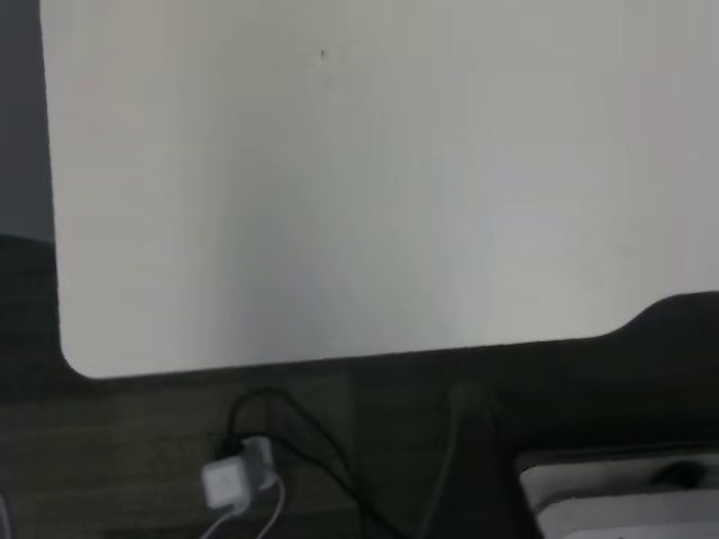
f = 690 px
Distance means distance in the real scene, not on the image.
Q: What's the as-the-crow-flies distance from pixel (45, 258) to pixel (413, 99)?
A: 1.09 meters
Q: Compute the depth of pixel (83, 413) in camera coordinates.
A: 1.34 meters
Q: Could you work out the distance between pixel (595, 359) and pixel (83, 413)?
A: 0.98 meters
Q: Along the viewing direction, how far away is pixel (413, 99)?
A: 0.52 meters
Q: Given pixel (291, 240) and pixel (518, 431), return the one farther from the camera.
A: pixel (518, 431)
Q: What's the z-distance of pixel (45, 258) from the camera?
A: 1.37 meters
Q: how far past pixel (361, 94) is pixel (595, 359), depth-wise
A: 0.76 meters
Q: Please compute the straight-line distance between pixel (361, 94) and pixel (518, 431).
A: 0.92 meters
